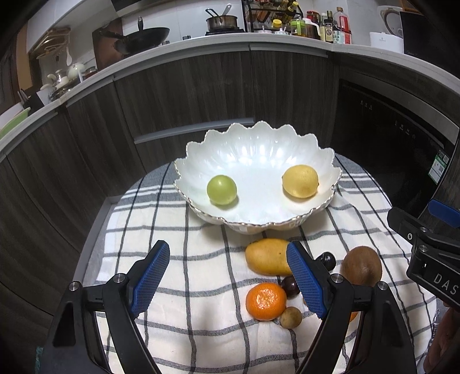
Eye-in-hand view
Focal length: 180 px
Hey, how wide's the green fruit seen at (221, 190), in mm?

About 47 mm

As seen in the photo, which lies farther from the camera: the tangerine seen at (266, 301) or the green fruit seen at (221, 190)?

The green fruit

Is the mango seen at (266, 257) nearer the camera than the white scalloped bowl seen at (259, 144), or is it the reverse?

The mango

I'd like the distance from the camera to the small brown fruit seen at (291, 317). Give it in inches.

About 5.8 in

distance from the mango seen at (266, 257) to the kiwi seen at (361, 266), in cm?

About 12.1 cm

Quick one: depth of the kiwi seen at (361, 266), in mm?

About 151 mm

